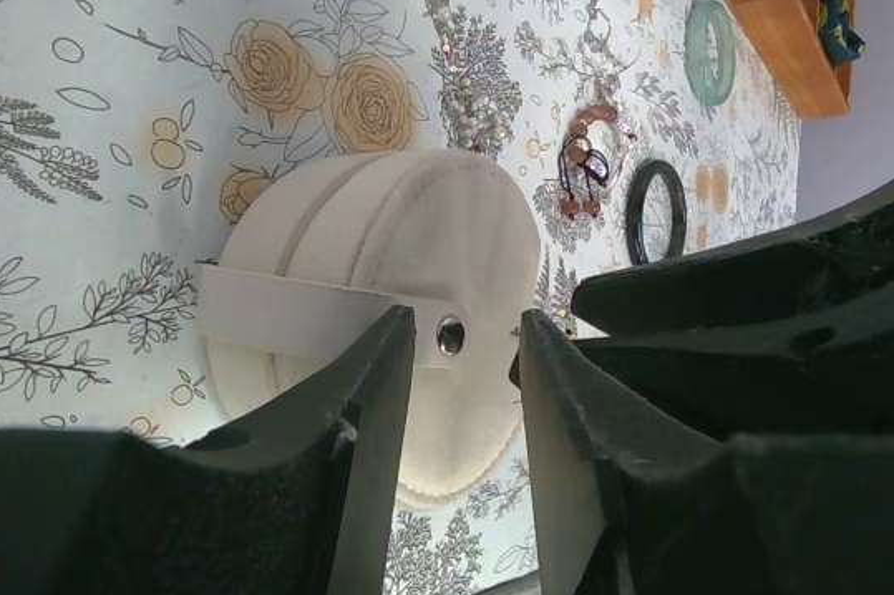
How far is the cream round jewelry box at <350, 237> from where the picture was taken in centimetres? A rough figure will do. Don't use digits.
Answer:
Fifteen centimetres.
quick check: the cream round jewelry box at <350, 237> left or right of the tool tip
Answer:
Left.
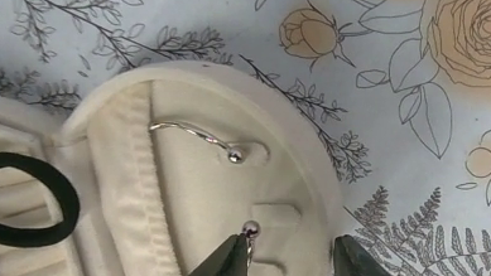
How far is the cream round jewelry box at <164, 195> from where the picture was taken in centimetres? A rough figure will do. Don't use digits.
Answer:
Seventeen centimetres.
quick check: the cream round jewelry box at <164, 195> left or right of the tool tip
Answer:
Left.
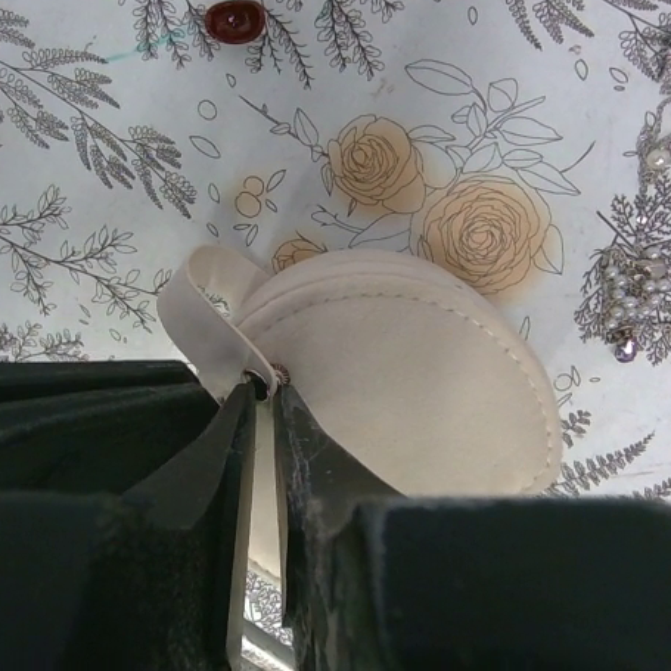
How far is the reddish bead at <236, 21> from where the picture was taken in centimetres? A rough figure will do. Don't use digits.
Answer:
Seventeen centimetres.
